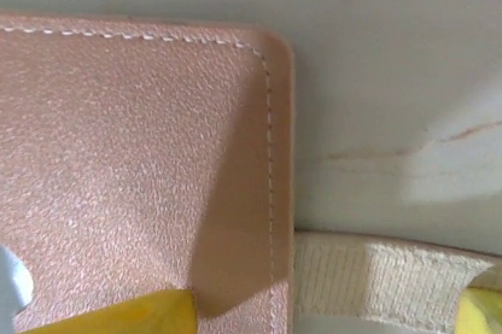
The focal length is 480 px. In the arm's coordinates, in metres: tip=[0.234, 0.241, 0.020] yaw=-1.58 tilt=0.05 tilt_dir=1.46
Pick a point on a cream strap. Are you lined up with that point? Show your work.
Cream strap: pixel (395, 282)
Where the gripper would land: (328, 293)
Offset right in the image ≈ 0.014 m
Offset up in the image ≈ 0.003 m
Image right, in the arm's axes = (cos(yaw), sin(yaw)) = (cos(-1.58), sin(-1.58)) = (-0.009, -1.000)
Image up, in the arm's axes = (-sin(yaw), cos(yaw)) = (1.000, -0.009)
Move = offset right × image right + offset up × image up = 0.014 × (-0.009, -1.000) + 0.003 × (1.000, -0.009) = (0.003, -0.014) m
New position = tip + move = (0.234, 0.241) + (0.003, -0.014) = (0.237, 0.227) m
Length of the move = √(0.003² + (-0.014)²) = 0.014 m
Lined up (within 0.02 m)? 0.014 < 0.02, so yes
